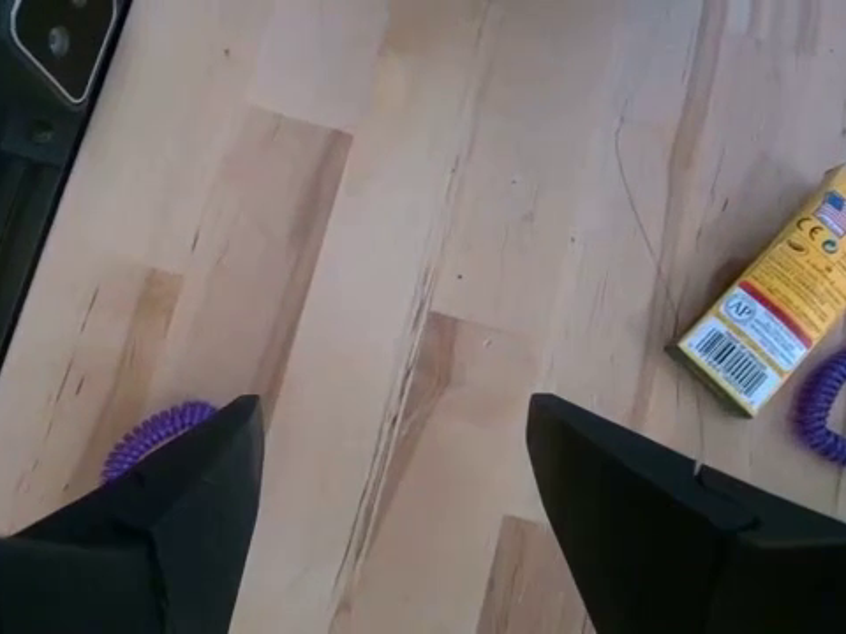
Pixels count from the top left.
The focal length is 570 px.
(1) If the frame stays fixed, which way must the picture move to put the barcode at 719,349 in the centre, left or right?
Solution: left
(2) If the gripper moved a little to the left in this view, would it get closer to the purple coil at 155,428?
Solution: yes
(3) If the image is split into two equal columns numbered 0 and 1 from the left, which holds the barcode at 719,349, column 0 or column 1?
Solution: column 1
